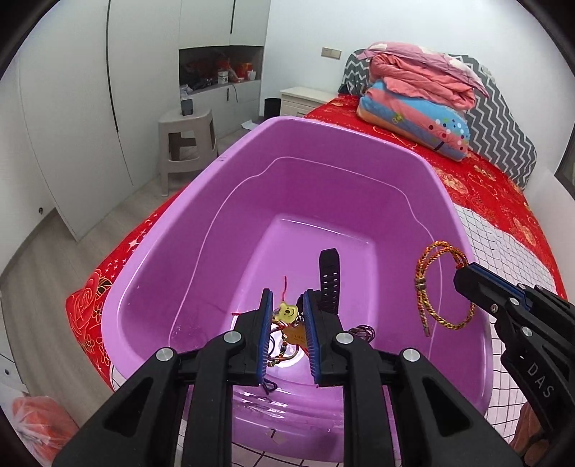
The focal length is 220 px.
As for the purple tub at 173,252 and point 409,256, the farther away is point 409,256.
As for point 345,86 and point 373,227, the farther away is point 345,86.
As for point 399,171 and point 194,190, the farther away is point 399,171.
